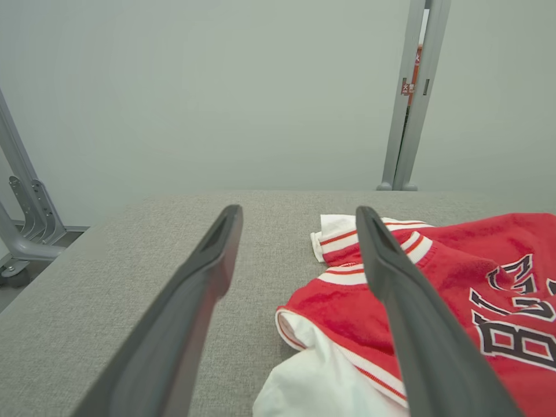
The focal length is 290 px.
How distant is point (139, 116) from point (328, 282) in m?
0.67

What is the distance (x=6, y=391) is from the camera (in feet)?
0.68

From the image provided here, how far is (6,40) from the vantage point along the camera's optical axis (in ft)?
2.04

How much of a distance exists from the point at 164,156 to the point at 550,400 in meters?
0.80

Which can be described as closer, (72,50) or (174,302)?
(174,302)

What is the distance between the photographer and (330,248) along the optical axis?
282 mm

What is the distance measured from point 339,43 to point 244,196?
1.325ft

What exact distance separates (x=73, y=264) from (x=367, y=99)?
2.049 feet

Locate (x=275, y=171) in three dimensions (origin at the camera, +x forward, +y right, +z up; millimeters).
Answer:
(751, -6, 99)

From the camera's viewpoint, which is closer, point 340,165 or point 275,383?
point 275,383

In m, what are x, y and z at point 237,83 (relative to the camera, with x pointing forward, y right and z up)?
(0.642, -0.092, 0.287)

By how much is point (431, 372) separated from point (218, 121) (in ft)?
2.32

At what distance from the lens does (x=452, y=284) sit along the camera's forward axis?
21.2cm

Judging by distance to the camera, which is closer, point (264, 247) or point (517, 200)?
point (264, 247)

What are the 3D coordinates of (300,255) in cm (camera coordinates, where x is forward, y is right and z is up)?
(30.6, 2.5, -5.1)

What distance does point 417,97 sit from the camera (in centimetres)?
62.5

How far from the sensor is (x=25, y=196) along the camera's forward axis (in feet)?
2.80

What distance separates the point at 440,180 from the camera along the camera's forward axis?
0.73 m

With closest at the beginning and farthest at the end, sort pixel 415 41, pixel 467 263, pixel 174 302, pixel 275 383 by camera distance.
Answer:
pixel 174 302 < pixel 275 383 < pixel 467 263 < pixel 415 41

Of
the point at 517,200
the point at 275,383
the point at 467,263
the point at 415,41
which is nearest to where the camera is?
the point at 275,383

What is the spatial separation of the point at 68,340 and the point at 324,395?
218 millimetres

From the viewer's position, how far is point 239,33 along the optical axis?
1.929ft

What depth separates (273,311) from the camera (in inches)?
9.78
